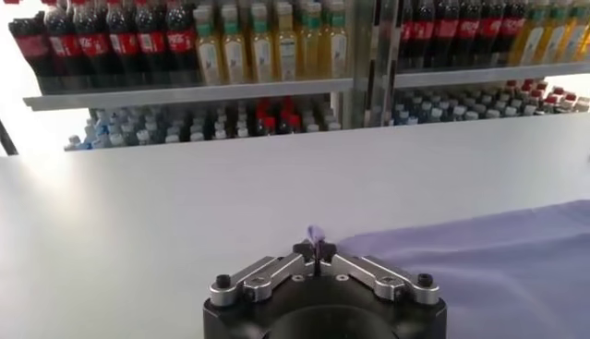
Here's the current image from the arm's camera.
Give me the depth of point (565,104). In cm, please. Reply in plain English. Point (565,104) sits 104.5 cm from the camera.
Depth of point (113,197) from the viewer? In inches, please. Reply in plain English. Point (113,197) lies at roughly 11.3 in from the camera.
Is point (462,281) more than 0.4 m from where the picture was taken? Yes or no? no
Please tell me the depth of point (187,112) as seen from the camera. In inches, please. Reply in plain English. Seen from the camera, point (187,112) lies at a depth of 43.3 in.
